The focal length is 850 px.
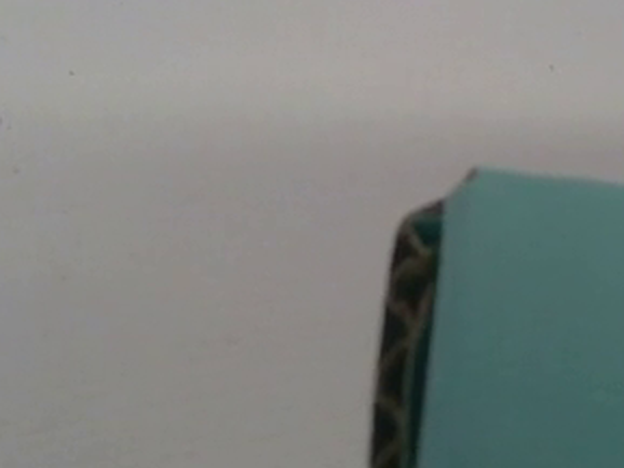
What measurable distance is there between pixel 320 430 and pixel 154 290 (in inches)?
2.36

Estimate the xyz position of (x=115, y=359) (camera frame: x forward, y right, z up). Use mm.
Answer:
(223, -51, -33)

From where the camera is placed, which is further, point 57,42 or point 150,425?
point 57,42

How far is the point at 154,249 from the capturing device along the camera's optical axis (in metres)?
0.243

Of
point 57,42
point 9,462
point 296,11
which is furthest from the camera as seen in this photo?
point 296,11

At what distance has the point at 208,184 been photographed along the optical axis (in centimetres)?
25.9

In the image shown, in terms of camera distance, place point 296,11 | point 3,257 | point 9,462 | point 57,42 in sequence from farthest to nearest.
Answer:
point 296,11, point 57,42, point 3,257, point 9,462

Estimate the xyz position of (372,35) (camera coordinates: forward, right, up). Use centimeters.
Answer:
(31.2, 2.2, 7.1)

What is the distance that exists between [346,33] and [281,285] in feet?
0.350

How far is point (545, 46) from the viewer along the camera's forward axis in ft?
1.112

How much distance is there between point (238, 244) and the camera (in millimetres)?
252

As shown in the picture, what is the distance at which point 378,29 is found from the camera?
0.314 m

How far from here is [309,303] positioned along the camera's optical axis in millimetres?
249

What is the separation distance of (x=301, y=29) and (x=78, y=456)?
0.544 ft

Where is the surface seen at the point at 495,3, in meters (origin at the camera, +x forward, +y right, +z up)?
(0.342, 0.074, 0.092)

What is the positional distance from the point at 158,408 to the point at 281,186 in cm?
8.2

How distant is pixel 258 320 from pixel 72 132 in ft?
0.253

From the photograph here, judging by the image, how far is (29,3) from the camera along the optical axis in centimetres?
27.2

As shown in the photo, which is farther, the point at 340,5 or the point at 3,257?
the point at 340,5

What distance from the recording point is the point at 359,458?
22.9cm

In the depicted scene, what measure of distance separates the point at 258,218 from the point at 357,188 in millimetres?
37

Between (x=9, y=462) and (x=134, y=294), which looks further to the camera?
(x=134, y=294)

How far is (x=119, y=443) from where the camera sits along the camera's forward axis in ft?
0.698
